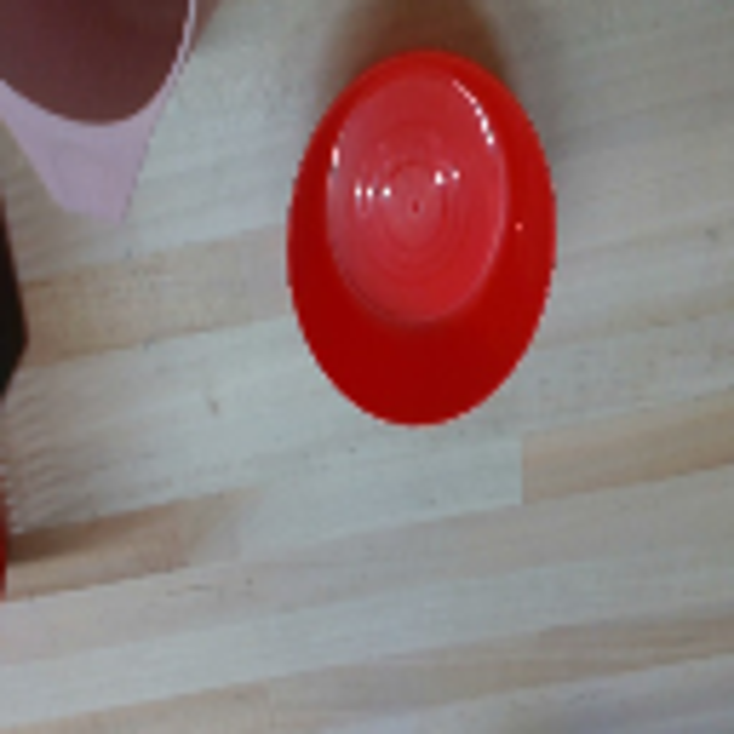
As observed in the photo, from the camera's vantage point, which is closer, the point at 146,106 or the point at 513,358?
the point at 146,106

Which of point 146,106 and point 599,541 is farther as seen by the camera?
point 599,541

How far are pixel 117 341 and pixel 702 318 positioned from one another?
0.286 meters

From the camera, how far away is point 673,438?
371 millimetres

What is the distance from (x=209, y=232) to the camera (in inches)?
13.03

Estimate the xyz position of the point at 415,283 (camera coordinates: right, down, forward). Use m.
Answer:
(0.023, -0.029, 0.340)

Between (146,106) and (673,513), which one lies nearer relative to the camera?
(146,106)

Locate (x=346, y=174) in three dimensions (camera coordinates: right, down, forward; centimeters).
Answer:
(-1.0, -6.5, 32.2)

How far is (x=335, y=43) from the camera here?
0.985 feet

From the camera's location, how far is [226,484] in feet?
1.257

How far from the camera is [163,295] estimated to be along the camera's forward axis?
0.343 metres

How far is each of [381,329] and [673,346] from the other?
144mm

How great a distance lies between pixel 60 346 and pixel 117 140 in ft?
0.525

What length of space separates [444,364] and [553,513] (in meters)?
0.103

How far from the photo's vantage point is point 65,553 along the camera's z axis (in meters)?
0.400

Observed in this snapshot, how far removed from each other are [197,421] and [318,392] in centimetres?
6.4

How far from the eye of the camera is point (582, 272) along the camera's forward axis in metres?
0.338

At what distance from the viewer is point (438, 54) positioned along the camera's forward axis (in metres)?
0.292

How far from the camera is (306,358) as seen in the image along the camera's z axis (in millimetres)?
355

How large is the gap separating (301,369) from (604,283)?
15.1cm

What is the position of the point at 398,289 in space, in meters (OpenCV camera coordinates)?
(0.015, -0.027, 0.341)
